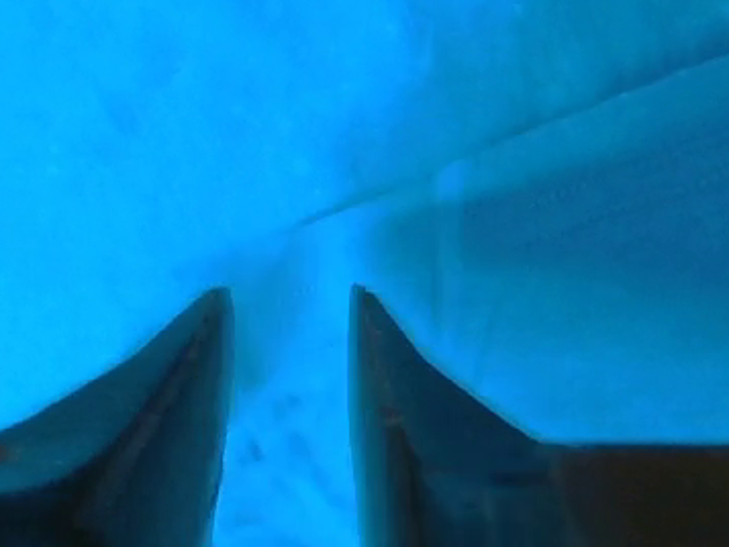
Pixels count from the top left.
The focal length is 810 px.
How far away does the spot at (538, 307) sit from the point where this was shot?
Approximately 175 millimetres.
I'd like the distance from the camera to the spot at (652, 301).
Approximately 165 millimetres.
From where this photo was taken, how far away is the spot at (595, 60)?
Approximately 154 millimetres.
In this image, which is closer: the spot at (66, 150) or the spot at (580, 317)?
The spot at (580, 317).
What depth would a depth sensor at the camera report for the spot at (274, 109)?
Approximately 181 millimetres.
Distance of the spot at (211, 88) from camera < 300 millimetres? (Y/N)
Y.
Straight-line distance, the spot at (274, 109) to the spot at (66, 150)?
Approximately 63 millimetres.
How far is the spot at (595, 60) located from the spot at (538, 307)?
Approximately 53 millimetres.
